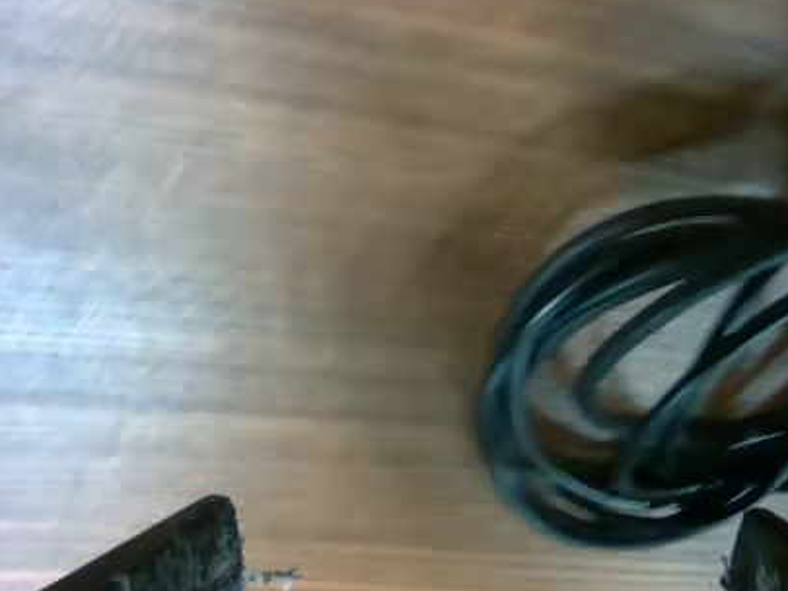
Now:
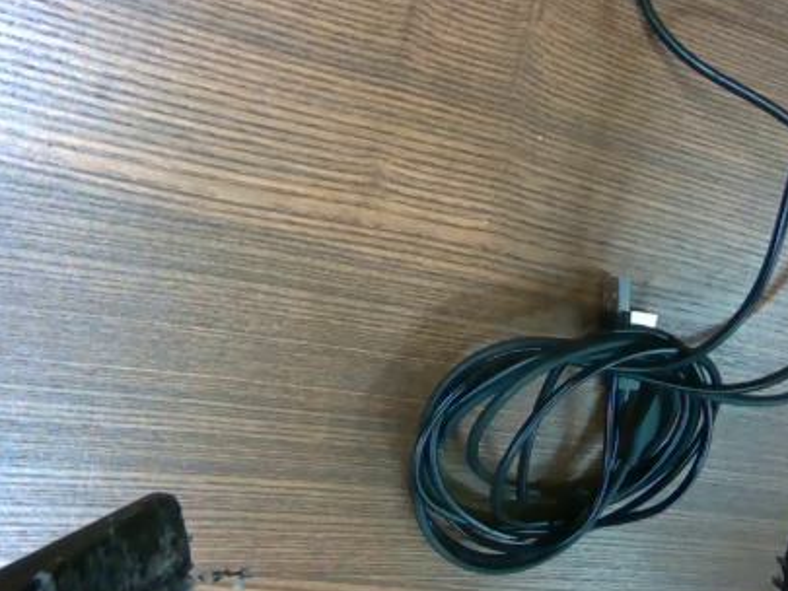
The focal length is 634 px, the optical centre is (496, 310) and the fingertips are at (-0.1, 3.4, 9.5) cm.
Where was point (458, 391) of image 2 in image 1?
[567, 296]
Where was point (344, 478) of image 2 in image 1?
[374, 417]
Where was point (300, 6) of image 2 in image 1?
out of view
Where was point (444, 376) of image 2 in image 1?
[538, 264]
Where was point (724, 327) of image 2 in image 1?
out of view
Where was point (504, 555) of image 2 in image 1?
[624, 526]
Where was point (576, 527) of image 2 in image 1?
[747, 494]
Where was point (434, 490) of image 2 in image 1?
[517, 449]
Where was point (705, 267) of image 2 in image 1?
out of view
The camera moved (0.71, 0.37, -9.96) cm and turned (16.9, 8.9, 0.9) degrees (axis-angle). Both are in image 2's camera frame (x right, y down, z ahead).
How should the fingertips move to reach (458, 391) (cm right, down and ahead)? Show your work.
In image 1: (567, 296)
Lens distortion: small
With the camera's turn undone = (567, 296) rotated by (-16.9, -8.9, -0.9) degrees = (470, 487)
Parallax in y = 487 - 391 = 96 px
Pixels from centre = 487 - 310 = 177 px
Depth = (focal length × move down - pixels from centre × move ahead) / parallax = (634 × 0.37 - 177 × (-9.96)) / 96 = (234.58 - (-1762.92)) / 96 = 1997.5 / 96 = 20.8 cm
Right of the camera = (x - centre x) × depth / focal length = (458 - 496) × 20.8 / 634 = -1.2 cm
Down from the camera = (y - centre y) × depth / focal length = (391 - 310) × 20.8 / 634 = 2.7 cm
From the fingertips = (right, down, depth) - fingertips = (-1.2, 2.7, 20.8) - (-0.1, 3.4, 9.5) = (-1.1, -0.7, 11.3) cm
Is that point where the fingertips would close? no
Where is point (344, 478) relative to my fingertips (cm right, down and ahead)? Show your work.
In image 1: (374, 417)
Lens distortion: small
With the camera's turn undone = (374, 417) rotated by (-16.9, -8.9, -0.9) degrees = (252, 640)
Parallax in y = 640 - 478 = 162 px
Pixels from centre = 640 - 310 = 330 px
Depth = (focal length × move down - pixels from centre × move ahead) / parallax = (634 × 0.37 - 330 × (-9.96)) / 162 = (234.58 - (-3286.8)) / 162 = 3521.38 / 162 = 21.7 cm
Right of the camera = (x - centre x) × depth / focal length = (344 - 496) × 21.7 / 634 = -5.2 cm
Down from the camera = (y - centre y) × depth / focal length = (478 - 310) × 21.7 / 634 = 5.8 cm
From the fingertips = (right, down, depth) - fingertips = (-5.2, 5.8, 21.7) - (-0.1, 3.4, 9.5) = (-5.1, 2.4, 12.2) cm
Is that point where the fingertips would close? no
